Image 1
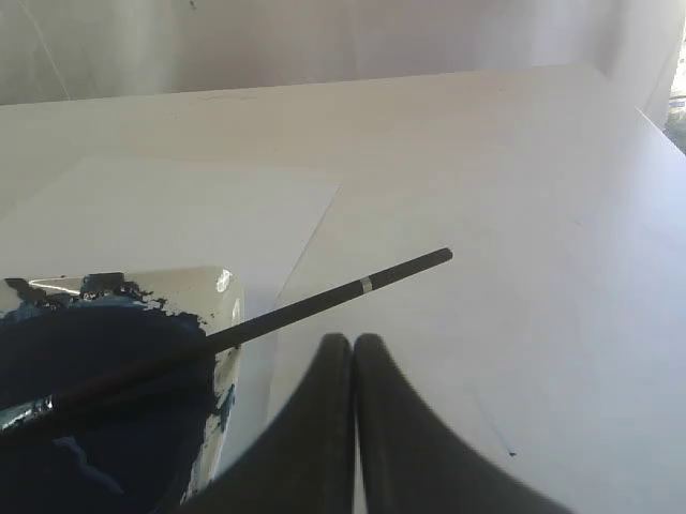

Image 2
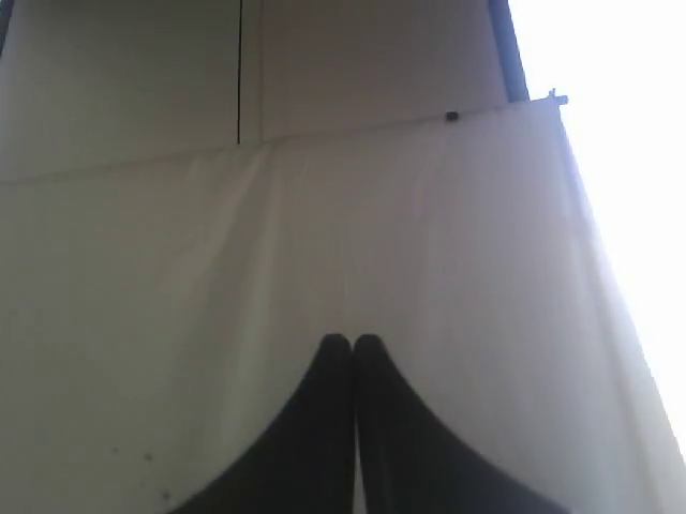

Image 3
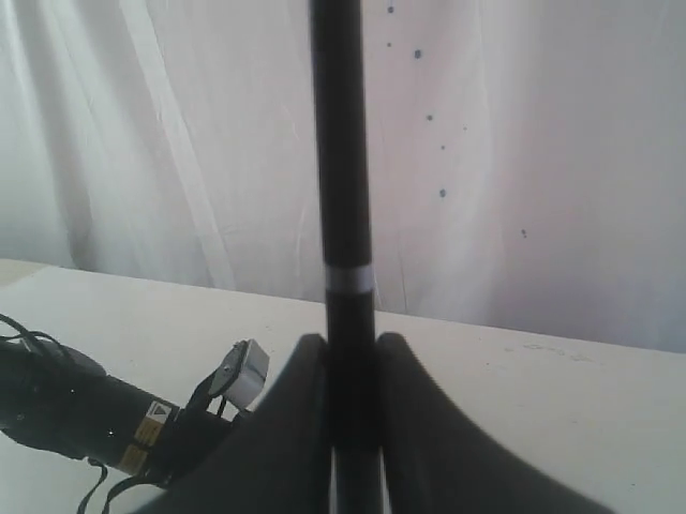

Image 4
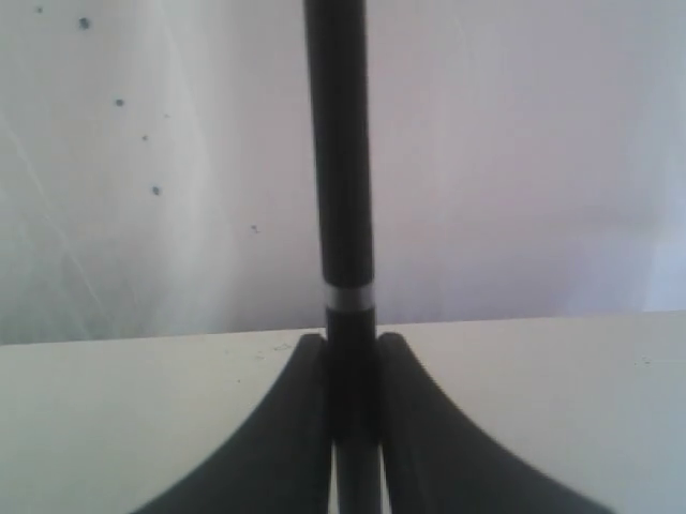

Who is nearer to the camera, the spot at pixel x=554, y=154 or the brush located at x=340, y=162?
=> The brush located at x=340, y=162.
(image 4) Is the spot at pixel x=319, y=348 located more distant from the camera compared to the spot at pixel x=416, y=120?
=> No.
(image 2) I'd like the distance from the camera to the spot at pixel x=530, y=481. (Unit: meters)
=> Roughly 0.247 m.
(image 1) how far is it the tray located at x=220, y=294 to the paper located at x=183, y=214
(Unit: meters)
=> Roughly 0.140 m.
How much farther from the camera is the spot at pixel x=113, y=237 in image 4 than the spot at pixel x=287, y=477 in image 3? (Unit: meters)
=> 0.583 m.
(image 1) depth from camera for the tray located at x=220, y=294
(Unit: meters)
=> Roughly 0.360 m.
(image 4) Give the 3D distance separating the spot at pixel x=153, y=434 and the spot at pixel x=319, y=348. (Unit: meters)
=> Roughly 0.462 m.
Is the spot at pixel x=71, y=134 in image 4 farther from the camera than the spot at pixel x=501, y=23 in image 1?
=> No.
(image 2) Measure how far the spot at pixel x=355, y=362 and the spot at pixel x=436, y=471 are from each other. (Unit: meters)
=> Roughly 0.037 m.
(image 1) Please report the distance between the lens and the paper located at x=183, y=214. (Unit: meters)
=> Roughly 0.473 m.
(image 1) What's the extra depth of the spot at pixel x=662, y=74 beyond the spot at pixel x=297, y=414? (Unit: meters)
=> Roughly 0.656 m.
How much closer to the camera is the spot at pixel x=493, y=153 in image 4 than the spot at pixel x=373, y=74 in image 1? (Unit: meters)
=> 0.206 m.
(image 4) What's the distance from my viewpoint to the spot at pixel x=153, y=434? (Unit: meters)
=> Roughly 0.503 m.
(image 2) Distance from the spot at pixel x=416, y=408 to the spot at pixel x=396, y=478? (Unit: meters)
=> Roughly 0.020 m.
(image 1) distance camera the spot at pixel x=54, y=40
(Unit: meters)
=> Roughly 0.788 m.
